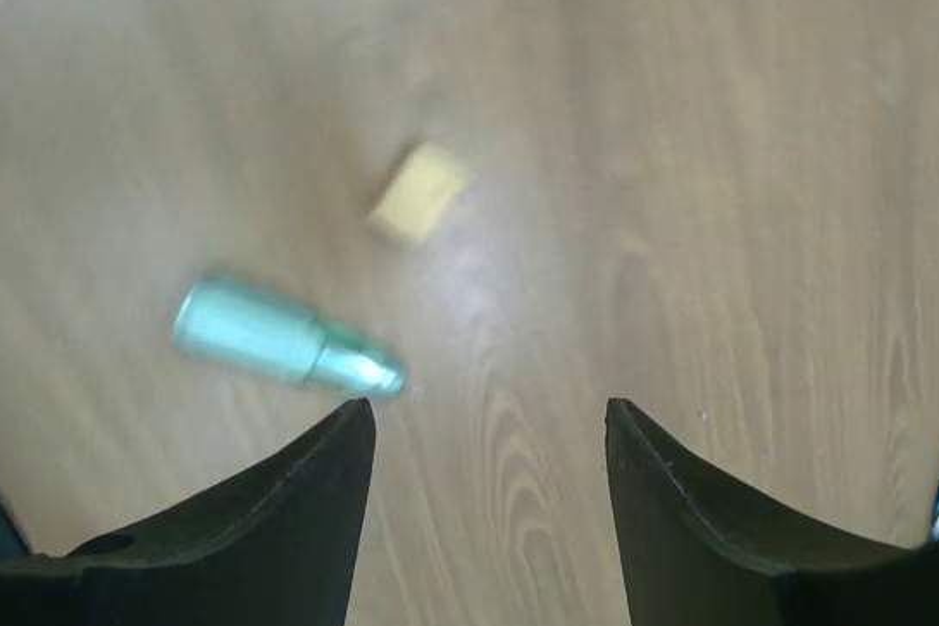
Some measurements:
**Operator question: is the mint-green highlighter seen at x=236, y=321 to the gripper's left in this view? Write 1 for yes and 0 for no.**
1

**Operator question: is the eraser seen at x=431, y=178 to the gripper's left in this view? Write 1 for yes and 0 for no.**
1

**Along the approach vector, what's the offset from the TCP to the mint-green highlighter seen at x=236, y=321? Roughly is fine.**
around 7 cm

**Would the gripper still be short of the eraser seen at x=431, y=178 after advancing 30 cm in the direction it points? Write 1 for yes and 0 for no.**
0

